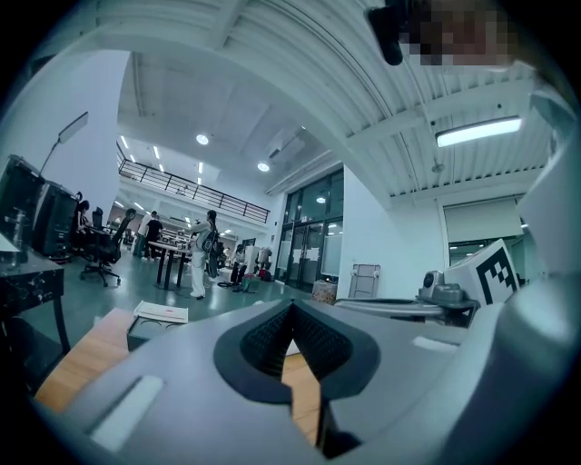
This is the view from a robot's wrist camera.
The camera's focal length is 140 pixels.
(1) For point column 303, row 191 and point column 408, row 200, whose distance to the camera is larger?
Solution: point column 303, row 191
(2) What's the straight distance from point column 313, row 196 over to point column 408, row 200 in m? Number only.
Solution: 3.49
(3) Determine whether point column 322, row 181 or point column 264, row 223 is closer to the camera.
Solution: point column 322, row 181
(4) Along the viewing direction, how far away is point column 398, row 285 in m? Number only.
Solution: 2.16
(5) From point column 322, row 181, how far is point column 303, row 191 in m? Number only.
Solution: 1.05
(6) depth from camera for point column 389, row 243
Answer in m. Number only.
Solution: 2.50
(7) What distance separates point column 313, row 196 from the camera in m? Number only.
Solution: 5.36
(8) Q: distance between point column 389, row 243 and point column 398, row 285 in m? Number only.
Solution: 0.87
